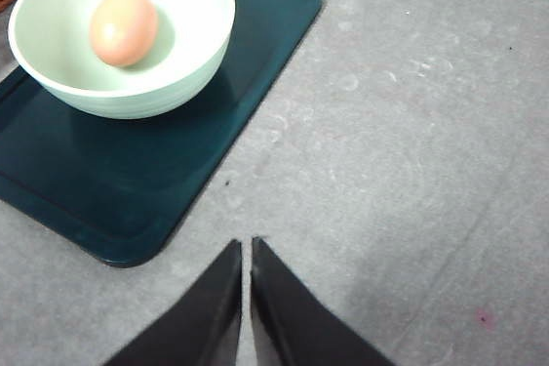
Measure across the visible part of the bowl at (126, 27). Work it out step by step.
Physical size ≈ 12.4 cm
Edge pixels: (17, 0), (224, 52)
Size in pixels = √((224 − 17)² + (52 − 0)²) = 213 px
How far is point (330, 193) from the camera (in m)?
0.272
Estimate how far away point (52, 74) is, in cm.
26.5
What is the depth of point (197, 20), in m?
0.303
